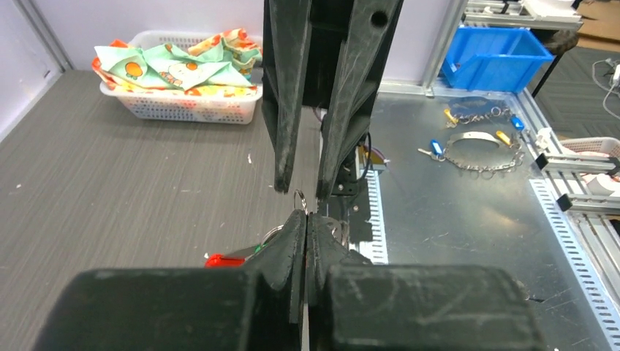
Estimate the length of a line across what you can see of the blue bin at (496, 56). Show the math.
Real size ≈ 18.3 cm
Edge pixels: (496, 90), (499, 28)
Size in pixels = √((499 − 496)² + (90 − 28)²) = 62 px
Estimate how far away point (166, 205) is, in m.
0.611
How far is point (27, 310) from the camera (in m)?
0.483
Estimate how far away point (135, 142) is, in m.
0.707
